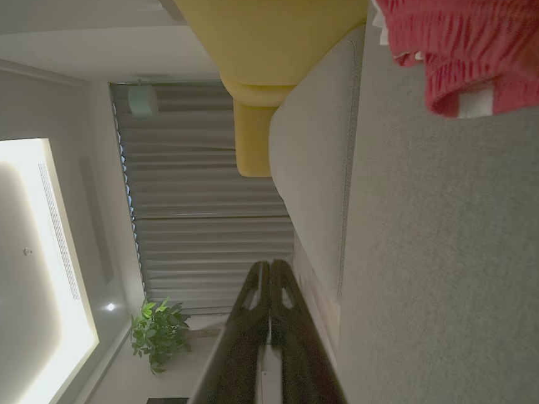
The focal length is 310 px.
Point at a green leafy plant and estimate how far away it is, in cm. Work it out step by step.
Pixel: (160, 327)
Opposite edges: (130, 338), (184, 336)
Size in pixels = √((184 - 130)² + (338 - 336)²) = 54 px
Physical size ≈ 62.7 cm
Depth = focal length × physical size / size in pixels = 310 × 62.7 / 54 = 359.9 cm
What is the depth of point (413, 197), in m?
0.223
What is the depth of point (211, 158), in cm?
363.4
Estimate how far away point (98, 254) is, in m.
3.535
